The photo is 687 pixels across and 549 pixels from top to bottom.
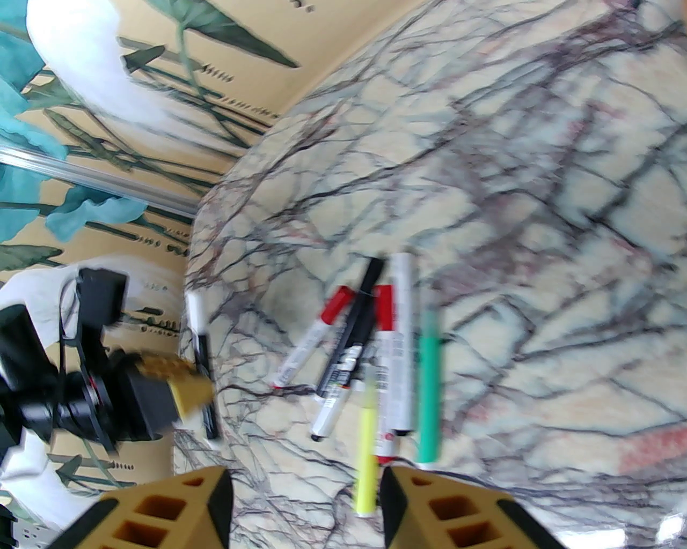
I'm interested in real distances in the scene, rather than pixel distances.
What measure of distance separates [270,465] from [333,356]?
0.176 meters

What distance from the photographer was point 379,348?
0.299 metres

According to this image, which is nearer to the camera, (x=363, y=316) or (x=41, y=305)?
(x=363, y=316)

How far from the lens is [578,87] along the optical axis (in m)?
0.176

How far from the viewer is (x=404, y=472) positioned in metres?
0.077

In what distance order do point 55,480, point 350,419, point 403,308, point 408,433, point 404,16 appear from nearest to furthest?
point 408,433 → point 403,308 → point 350,419 → point 404,16 → point 55,480

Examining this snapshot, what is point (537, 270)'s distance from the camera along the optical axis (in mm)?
198

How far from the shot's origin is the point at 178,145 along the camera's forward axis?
68.1 centimetres

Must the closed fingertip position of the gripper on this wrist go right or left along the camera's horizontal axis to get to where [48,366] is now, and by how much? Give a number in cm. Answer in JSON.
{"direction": "left", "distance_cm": 23.1}

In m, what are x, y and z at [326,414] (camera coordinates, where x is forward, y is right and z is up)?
(0.310, 0.015, -0.123)

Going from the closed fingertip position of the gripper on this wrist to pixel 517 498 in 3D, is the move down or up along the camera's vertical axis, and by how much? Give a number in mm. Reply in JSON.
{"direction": "down", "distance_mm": 92}

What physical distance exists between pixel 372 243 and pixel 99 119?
0.615 m

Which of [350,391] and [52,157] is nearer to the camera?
[350,391]

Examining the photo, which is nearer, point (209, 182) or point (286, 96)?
point (286, 96)

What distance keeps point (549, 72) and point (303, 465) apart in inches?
16.99

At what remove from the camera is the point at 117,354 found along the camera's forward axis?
11.40 inches

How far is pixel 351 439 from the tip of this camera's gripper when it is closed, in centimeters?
23.0

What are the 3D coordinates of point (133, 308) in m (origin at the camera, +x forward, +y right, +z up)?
(0.771, -0.413, -0.071)

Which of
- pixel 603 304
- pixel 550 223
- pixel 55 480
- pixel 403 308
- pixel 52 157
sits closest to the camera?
pixel 603 304

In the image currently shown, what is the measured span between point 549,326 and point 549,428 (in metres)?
0.064

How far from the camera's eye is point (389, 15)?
1.256 feet

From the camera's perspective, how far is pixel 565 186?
0.615ft

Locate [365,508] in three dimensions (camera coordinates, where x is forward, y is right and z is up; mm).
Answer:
(246, 45, -188)

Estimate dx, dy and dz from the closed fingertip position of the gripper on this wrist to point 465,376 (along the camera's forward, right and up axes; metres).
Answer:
(0.136, 0.105, -0.019)

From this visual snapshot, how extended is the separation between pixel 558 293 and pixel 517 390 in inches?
2.61

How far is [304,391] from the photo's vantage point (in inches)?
14.31

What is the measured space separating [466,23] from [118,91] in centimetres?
56.9
